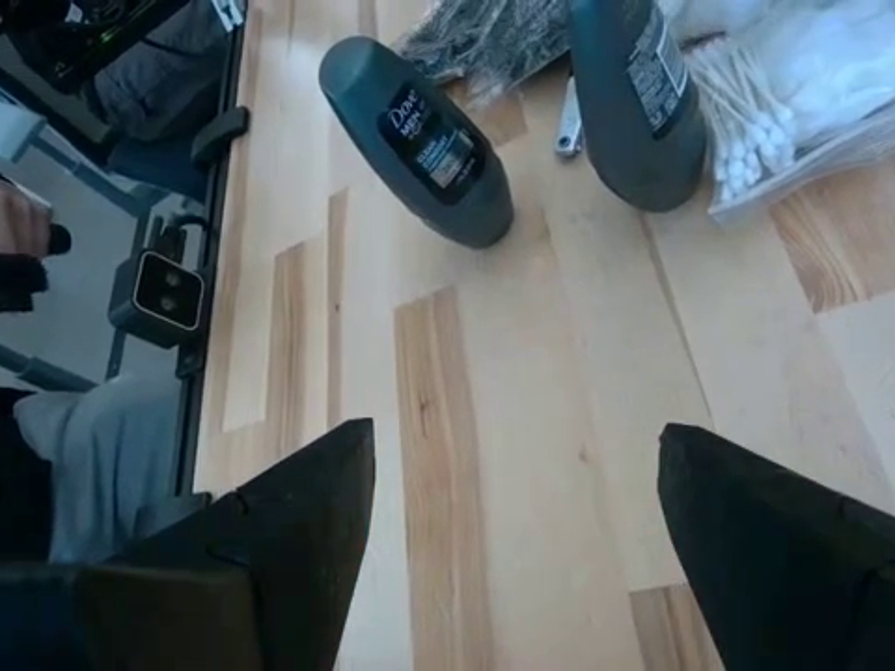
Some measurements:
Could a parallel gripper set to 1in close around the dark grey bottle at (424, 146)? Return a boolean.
false
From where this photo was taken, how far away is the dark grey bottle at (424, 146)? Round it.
I'd estimate 0.24m.
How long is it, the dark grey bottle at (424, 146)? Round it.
It measures roughly 0.11m.
